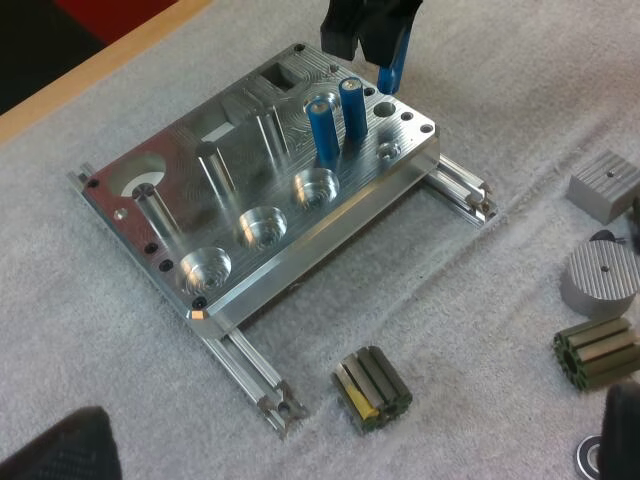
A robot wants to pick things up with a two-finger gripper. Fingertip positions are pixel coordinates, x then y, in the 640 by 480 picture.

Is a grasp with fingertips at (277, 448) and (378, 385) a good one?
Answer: No

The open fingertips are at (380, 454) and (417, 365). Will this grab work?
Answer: No

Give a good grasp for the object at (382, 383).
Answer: [[332, 418], [408, 370]]

